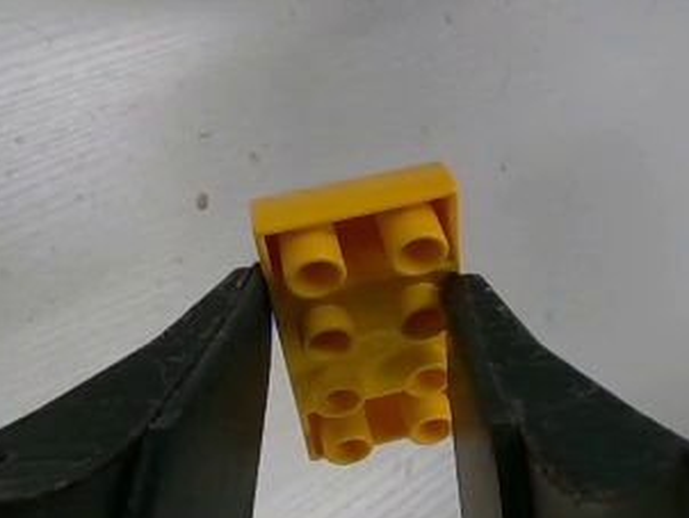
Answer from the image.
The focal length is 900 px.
**Along the viewing direction, how far away is the yellow brick at <361, 238>? Reply in plain English.**
Maybe 147 mm.

**Depth reading at the point at <459, 389>? Reply in plain English.**
The camera is 124 mm from the point at <459, 389>.

**Which one is closer to the lens, the point at <548, 393> or the point at <676, 295>, in this image? Reply in plain English.**
The closer one is the point at <548, 393>.

**How far does the point at <519, 405> lie from the point of view of this shot? Reply in plain English.**
About 89 mm from the camera.

**Is the point at <509, 293> at a shallower depth than the point at <76, 293>?**
no

**Distance of the point at <612, 10> from camera < 950 mm?**
yes

**Find the distance between the point at <459, 389> and the yellow brick at <361, 238>. Reply in plain English.**
~34 mm

